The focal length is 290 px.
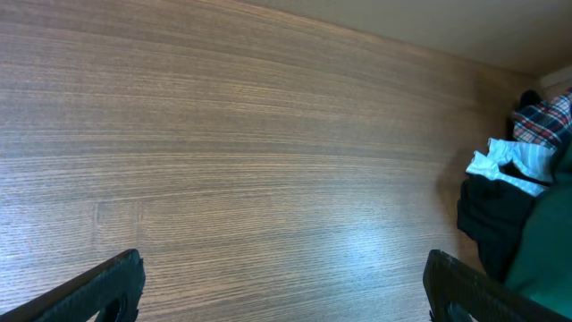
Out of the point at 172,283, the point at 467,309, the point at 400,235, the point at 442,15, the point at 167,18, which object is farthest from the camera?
the point at 442,15

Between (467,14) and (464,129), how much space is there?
0.648 feet

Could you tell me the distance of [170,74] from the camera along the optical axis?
0.331 m

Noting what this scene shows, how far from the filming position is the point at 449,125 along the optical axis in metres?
0.519

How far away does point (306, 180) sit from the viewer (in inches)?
14.17

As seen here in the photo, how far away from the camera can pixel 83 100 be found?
28.4cm

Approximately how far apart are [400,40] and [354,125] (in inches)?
9.45

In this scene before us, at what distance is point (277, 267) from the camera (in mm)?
310

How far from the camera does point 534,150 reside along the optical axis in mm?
504

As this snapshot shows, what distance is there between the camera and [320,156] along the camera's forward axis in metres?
0.379

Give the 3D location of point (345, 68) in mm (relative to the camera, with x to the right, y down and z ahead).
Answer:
(93, -146, 454)

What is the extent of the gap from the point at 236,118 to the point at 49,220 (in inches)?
7.97

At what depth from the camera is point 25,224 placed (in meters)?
0.236

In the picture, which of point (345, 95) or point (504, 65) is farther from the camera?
point (504, 65)

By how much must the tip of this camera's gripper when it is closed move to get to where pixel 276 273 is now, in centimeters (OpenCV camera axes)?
(-0.9, 8.5, 21.2)

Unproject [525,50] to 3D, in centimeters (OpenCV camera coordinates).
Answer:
(51.6, -24.0, 62.0)

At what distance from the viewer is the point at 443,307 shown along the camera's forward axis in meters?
0.085

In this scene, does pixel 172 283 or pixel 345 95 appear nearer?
pixel 172 283

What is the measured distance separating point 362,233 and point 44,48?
0.402m

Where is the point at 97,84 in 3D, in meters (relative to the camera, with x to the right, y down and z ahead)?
(-0.194, -0.079, 0.295)

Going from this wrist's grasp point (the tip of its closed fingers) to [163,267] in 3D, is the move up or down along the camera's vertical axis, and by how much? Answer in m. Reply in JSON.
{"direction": "down", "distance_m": 0.064}

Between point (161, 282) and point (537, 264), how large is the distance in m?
0.462

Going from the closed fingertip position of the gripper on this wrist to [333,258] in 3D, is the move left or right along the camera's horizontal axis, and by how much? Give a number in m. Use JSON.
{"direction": "right", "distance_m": 0.057}

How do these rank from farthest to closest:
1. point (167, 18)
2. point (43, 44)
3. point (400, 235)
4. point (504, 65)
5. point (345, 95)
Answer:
point (504, 65) > point (345, 95) > point (400, 235) > point (167, 18) > point (43, 44)

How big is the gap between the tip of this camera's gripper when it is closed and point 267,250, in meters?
0.225

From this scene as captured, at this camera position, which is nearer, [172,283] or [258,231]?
[172,283]

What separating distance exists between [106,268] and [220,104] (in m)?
0.286
